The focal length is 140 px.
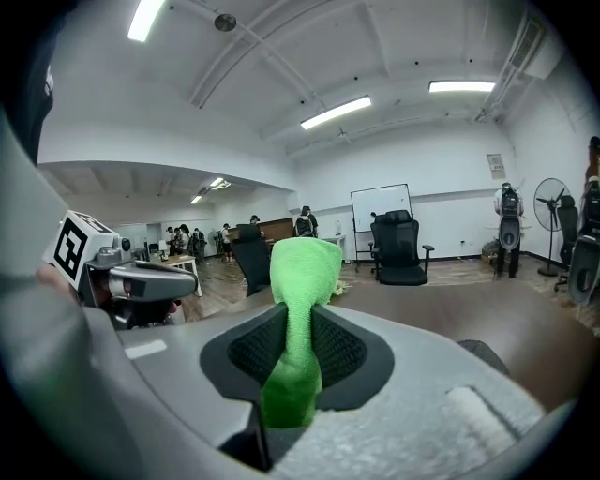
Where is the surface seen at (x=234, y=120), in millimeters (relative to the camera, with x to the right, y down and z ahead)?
(-1298, -2287, 2258)

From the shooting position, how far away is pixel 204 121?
1.78 m

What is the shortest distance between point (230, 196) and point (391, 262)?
6.22 meters

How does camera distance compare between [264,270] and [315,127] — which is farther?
[315,127]

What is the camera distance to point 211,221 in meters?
5.83

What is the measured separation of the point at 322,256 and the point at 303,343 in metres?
0.07

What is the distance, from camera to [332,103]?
2.03 metres

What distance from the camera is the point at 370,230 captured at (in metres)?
2.77

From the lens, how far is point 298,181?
3884 millimetres

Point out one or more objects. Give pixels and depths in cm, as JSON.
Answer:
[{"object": "green cloth", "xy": [302, 281], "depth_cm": 10.6}]

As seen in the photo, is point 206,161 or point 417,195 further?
point 417,195

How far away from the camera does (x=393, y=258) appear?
1.56 meters

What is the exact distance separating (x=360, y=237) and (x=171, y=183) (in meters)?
6.30

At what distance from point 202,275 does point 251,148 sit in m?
3.56

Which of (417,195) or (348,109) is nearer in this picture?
(348,109)

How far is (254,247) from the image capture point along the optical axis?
139.9cm

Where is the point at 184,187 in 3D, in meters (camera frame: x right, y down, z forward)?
(-4.660, -1.857, 4.664)

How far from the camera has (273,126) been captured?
267.7 cm
